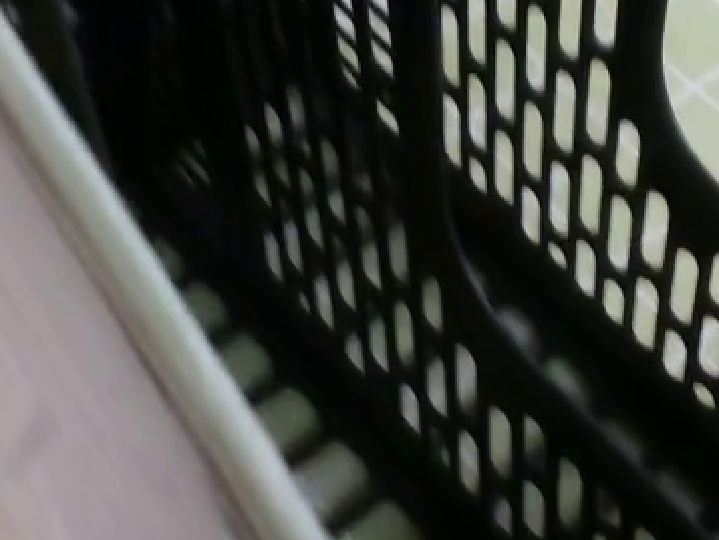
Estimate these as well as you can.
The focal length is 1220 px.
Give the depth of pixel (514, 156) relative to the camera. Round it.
16 in
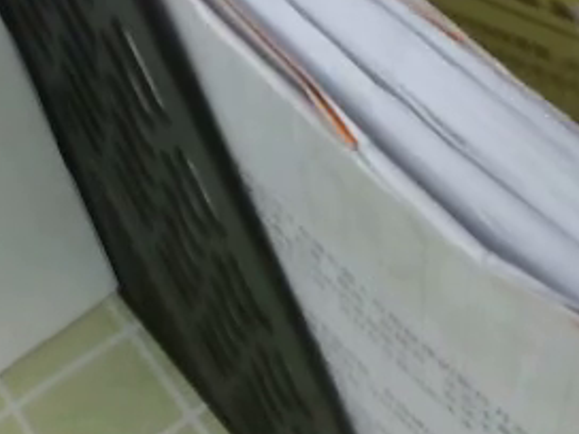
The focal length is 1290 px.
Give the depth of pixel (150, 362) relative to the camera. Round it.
19 in
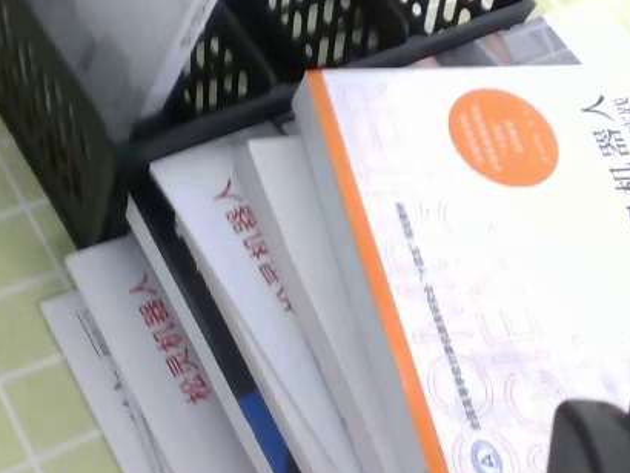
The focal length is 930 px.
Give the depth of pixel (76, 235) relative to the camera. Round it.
18 in
